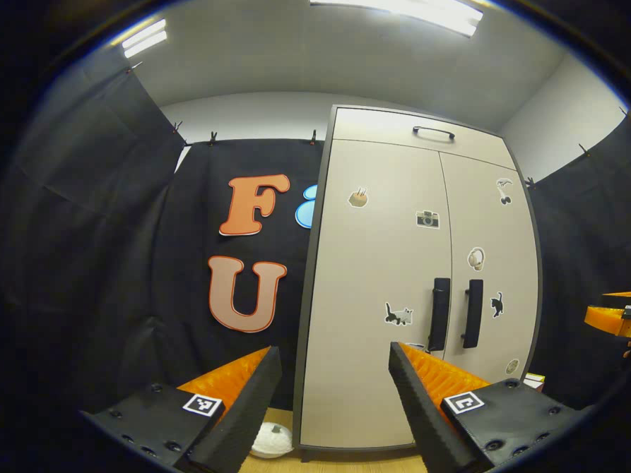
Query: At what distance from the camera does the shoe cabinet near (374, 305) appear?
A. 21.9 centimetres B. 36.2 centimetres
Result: B
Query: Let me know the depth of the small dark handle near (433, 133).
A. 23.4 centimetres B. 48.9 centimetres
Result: B
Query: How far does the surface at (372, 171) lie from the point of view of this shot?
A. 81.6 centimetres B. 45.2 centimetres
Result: B
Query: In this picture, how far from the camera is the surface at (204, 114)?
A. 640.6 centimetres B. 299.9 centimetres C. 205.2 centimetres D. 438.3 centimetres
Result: C
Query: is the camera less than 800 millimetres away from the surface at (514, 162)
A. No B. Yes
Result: B
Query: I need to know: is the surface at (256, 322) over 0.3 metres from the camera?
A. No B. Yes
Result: B
